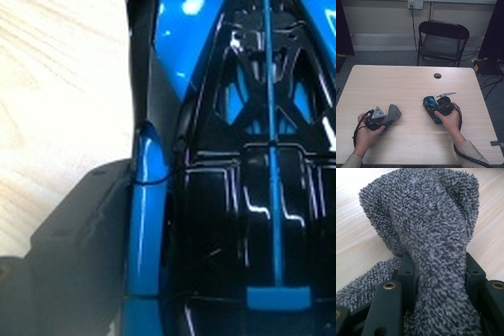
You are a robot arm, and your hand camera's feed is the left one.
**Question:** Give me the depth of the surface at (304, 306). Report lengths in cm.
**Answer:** 7.1 centimetres

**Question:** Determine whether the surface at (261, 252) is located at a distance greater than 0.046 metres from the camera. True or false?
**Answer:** true

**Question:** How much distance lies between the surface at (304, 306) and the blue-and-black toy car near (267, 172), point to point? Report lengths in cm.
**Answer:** 2.5 centimetres

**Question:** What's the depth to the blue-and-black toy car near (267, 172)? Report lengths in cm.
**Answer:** 7.6 centimetres

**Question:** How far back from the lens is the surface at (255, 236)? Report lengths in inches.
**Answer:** 2.9 inches

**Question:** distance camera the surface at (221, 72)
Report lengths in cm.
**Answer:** 8.3 centimetres

